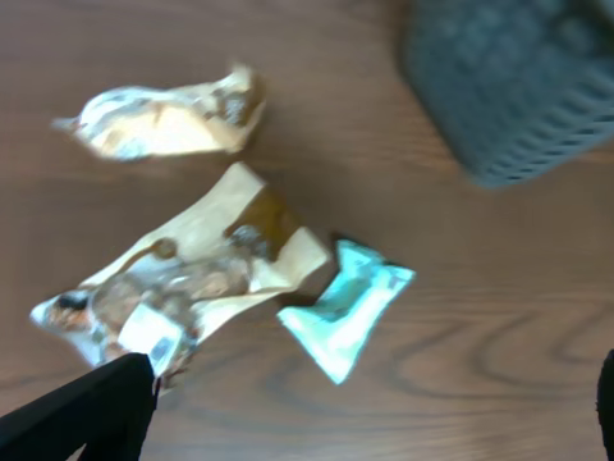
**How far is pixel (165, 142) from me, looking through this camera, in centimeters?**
Maybe 44.7cm.

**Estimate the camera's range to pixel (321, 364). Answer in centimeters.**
Roughly 38.4cm.

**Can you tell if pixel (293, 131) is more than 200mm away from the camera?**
Yes

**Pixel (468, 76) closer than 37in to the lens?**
Yes

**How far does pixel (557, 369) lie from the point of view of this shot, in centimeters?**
Estimated at 41.5cm.

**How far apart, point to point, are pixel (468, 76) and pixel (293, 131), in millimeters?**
198mm

